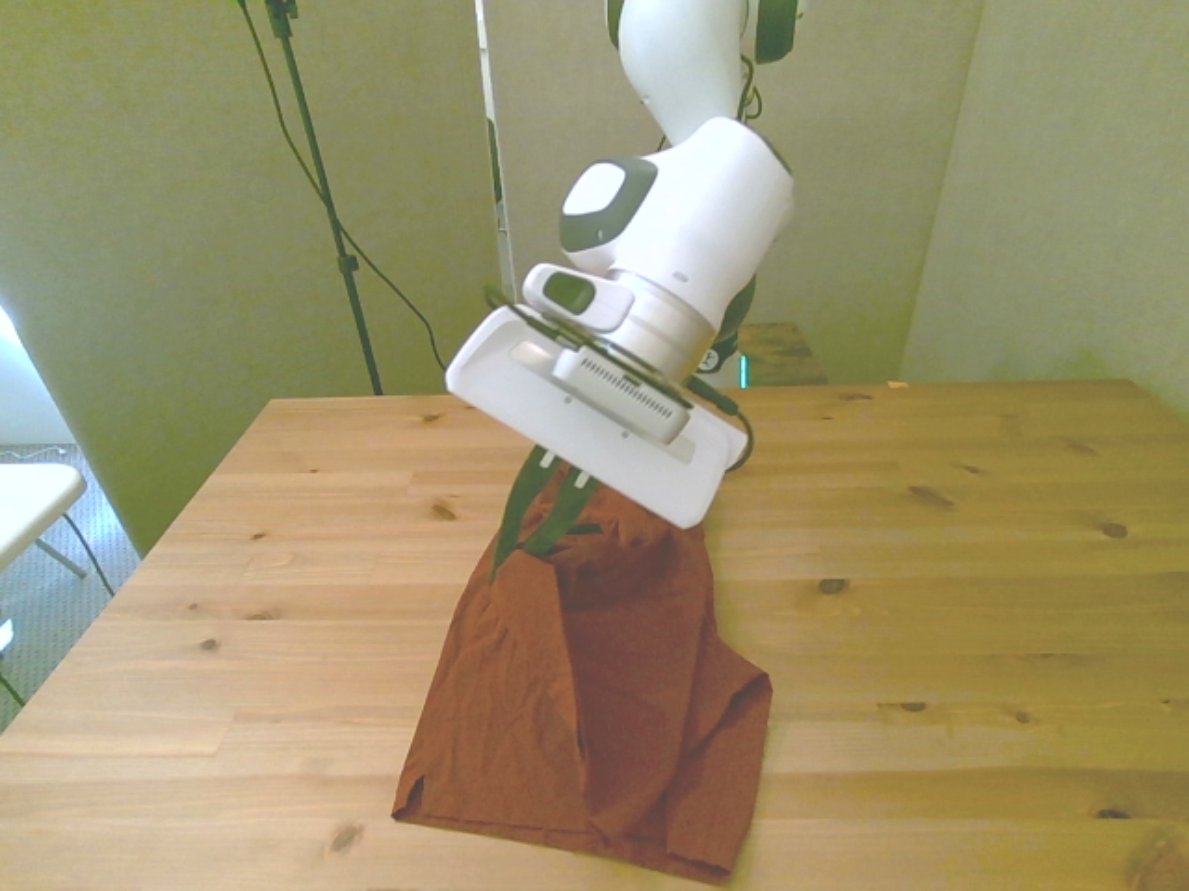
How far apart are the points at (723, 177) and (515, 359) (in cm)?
17.9
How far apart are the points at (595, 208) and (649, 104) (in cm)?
22.0
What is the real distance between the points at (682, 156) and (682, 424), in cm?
18.1
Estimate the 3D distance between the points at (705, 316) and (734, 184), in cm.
8.6
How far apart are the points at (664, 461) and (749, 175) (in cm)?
19.6
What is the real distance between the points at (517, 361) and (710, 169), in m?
0.177
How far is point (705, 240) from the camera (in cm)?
47.1
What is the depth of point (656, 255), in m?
0.477
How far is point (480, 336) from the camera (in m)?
0.478
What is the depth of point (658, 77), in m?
0.649
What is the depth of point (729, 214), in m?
0.472
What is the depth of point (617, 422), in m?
0.497
